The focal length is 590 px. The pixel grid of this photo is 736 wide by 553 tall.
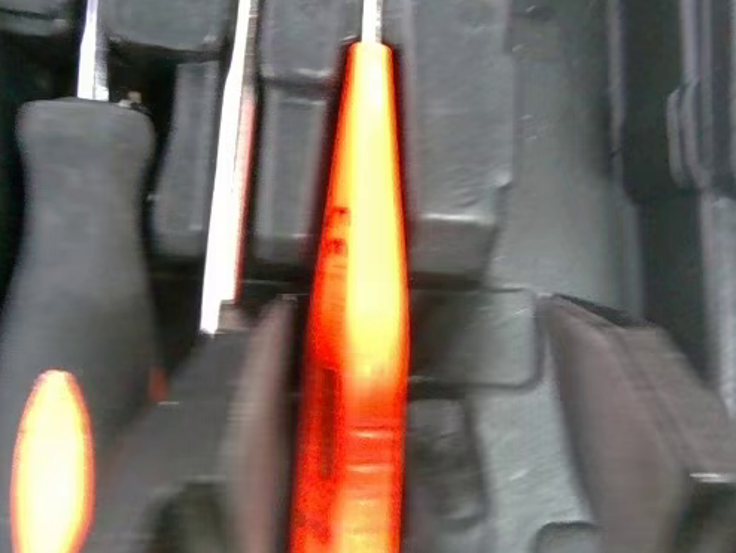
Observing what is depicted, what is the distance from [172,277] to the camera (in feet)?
0.313

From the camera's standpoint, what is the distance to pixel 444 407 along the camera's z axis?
10.3 cm

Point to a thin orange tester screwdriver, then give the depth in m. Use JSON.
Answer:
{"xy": [356, 356], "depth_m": 0.086}

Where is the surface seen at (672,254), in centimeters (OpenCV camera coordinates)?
(5.7, -0.4, 10.9)

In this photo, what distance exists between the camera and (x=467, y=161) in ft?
0.311

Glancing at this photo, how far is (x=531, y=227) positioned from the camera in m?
0.114

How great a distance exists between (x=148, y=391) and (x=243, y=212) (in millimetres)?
30

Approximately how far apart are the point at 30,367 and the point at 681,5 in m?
0.123

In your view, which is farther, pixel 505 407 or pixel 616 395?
pixel 505 407

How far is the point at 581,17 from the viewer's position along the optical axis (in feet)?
0.381

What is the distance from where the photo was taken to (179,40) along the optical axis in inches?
3.48

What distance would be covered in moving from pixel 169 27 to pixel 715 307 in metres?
0.101

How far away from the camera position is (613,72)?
0.118 meters

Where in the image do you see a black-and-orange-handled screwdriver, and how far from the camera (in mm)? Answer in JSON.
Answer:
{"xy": [58, 418], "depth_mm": 78}

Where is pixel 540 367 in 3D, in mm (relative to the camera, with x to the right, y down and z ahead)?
(33, 17, 111)

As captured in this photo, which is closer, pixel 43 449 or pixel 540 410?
pixel 43 449

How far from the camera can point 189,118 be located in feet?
0.298

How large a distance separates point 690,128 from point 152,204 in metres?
0.093
